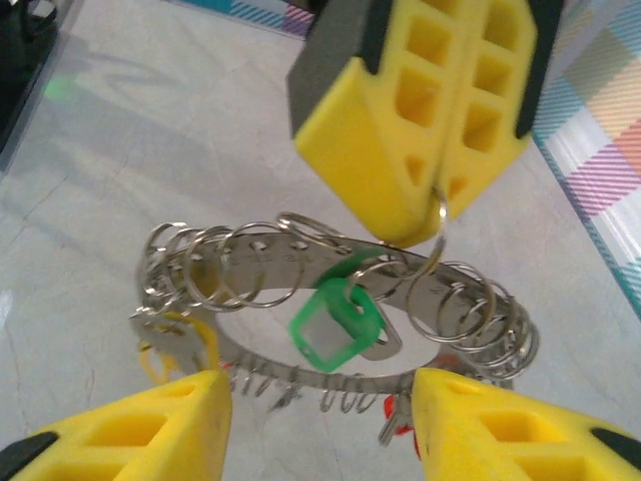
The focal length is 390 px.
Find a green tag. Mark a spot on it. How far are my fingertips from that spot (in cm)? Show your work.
Where the fingertips would meet: at (322, 390), depth ≈ 9.3 cm
Green tag: at (333, 330), depth ≈ 11.4 cm
Ahead = object depth - fingertip depth = 11.4 - 9.3 = 2.1 cm
Right of the fingertips ≈ 0.3 cm
Down from the fingertips ≈ -0.9 cm
Straight-line distance = sqrt(ahead^2 + right^2 + down^2) = sqrt(2.1^2 + 0.3^2 + (-0.9)^2) = 2.3 cm
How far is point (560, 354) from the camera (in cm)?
41.8
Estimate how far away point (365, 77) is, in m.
0.078
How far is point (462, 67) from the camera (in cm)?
8.6
